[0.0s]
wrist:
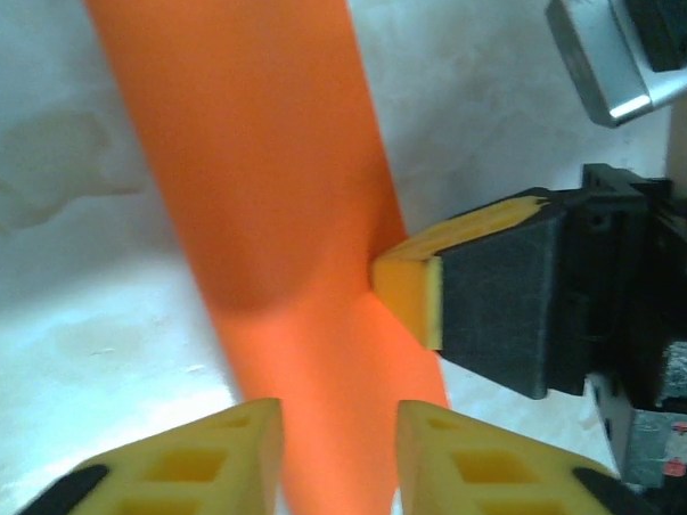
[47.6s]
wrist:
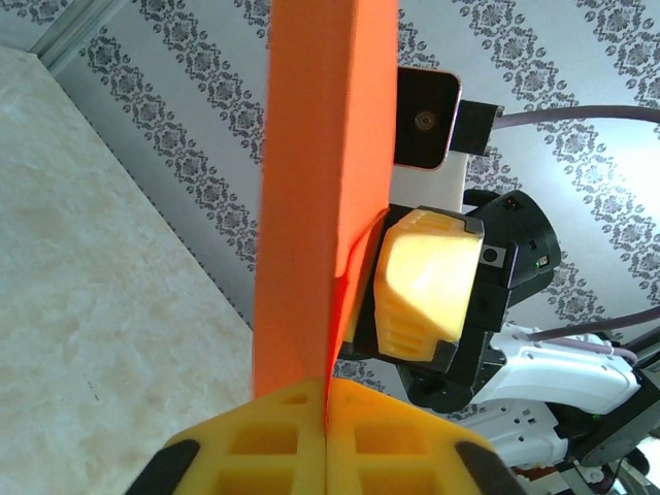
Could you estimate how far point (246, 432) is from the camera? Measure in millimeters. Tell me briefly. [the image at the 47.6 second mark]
Looks like 71 mm.
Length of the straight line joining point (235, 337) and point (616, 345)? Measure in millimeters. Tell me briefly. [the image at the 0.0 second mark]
It's about 118 mm.
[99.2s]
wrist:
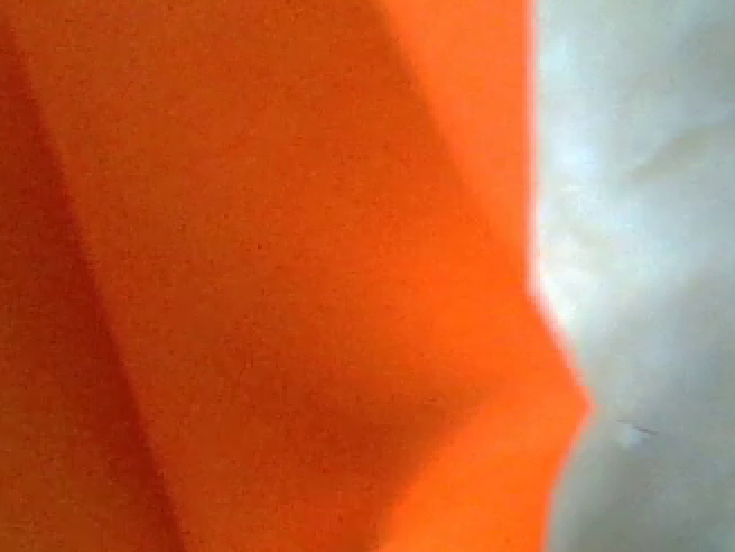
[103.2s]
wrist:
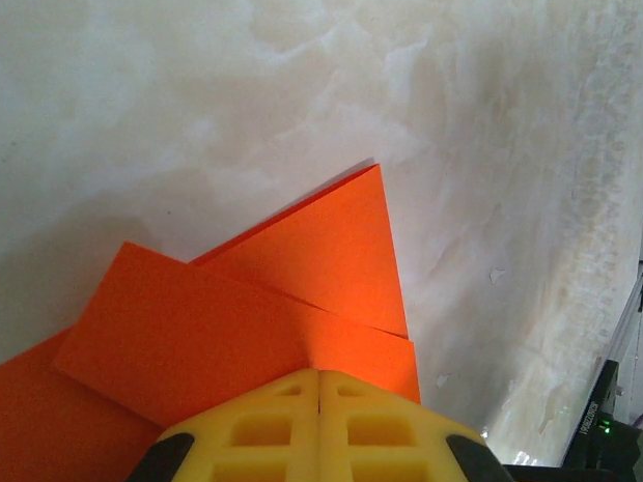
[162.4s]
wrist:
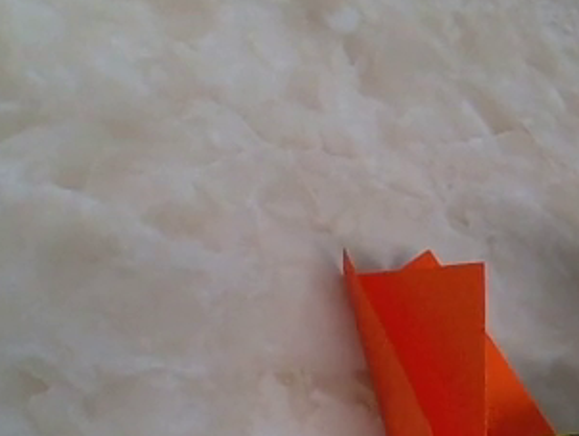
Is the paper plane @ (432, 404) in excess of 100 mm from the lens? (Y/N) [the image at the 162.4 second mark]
Y
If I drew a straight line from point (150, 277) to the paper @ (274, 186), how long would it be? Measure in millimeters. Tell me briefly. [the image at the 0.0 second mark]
approx 47 mm
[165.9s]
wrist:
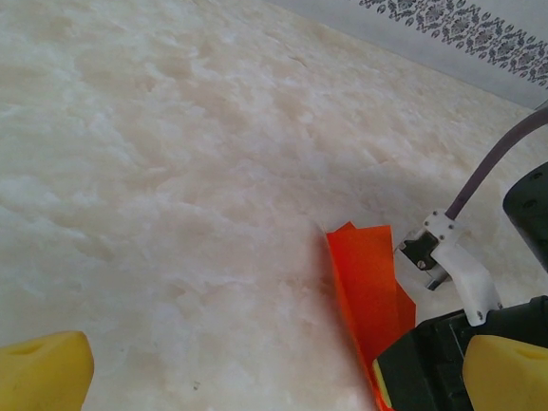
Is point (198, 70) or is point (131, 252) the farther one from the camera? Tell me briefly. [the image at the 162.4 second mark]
Point (198, 70) is more distant.
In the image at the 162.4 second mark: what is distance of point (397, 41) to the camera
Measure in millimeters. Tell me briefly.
Its depth is about 431 mm.
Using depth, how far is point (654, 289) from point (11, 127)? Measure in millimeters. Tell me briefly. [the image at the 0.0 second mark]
They're about 173 mm apart.
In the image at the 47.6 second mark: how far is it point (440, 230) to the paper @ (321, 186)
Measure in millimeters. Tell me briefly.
Roughly 47 mm in a straight line.
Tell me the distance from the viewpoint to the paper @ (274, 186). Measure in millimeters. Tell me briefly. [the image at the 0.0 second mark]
Approximately 145 mm.
